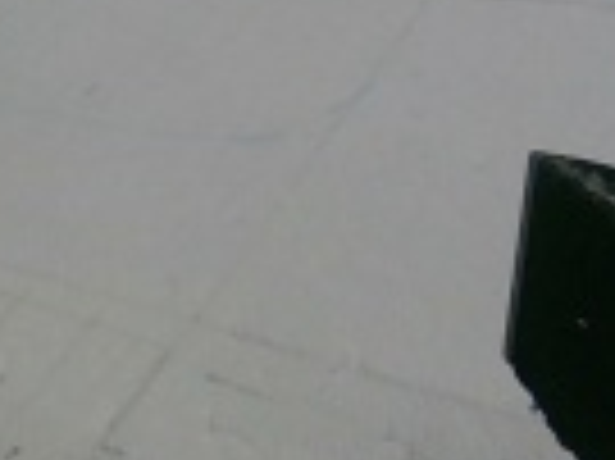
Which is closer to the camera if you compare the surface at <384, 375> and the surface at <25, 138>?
Should be the surface at <384, 375>.
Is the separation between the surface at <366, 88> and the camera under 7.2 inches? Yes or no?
No
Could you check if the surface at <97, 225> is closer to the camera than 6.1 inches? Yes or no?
No
